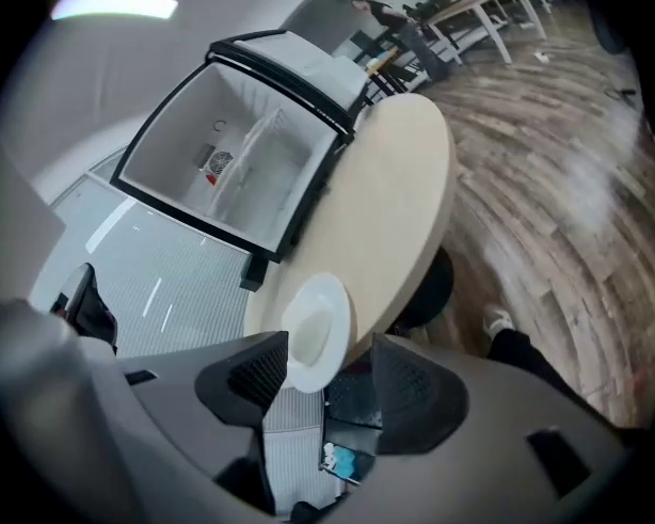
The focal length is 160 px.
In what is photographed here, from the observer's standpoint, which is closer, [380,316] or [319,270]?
[380,316]

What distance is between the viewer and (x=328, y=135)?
1.317 feet

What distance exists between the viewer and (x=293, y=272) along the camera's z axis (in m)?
0.370

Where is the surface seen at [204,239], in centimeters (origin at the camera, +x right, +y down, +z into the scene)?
(-84.6, -14.8, 94.6)

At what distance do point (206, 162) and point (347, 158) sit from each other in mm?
461

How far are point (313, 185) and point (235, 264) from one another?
2.949ft

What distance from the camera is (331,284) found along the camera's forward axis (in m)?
0.210

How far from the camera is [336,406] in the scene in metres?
0.861

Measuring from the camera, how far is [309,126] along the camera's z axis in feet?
1.282

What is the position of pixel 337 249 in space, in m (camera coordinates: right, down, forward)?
(0.016, -0.020, 0.251)

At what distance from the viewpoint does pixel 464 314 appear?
59.4 cm

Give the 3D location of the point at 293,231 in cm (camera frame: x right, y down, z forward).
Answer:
(-8.3, -7.6, 38.7)

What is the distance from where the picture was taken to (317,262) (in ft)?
0.958

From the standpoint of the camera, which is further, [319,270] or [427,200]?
[319,270]

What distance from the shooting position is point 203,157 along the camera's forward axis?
399 millimetres

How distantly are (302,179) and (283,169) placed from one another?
178 mm

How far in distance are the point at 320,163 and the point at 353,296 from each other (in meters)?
0.369

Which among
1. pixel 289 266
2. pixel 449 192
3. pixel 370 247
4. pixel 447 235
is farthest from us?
pixel 447 235

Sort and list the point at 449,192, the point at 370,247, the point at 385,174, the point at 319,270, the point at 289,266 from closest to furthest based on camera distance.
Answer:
the point at 449,192 → the point at 370,247 → the point at 385,174 → the point at 319,270 → the point at 289,266

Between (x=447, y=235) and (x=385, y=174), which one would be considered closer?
(x=385, y=174)

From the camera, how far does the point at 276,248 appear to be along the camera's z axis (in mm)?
372

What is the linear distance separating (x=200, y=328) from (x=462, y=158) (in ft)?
6.426

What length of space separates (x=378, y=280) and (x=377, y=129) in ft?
1.218
